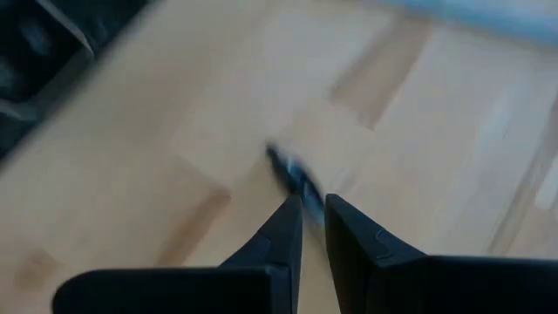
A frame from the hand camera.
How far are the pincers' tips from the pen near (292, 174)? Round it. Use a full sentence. From the end effector fingertips to the pen near (292, 174) it is 3cm.
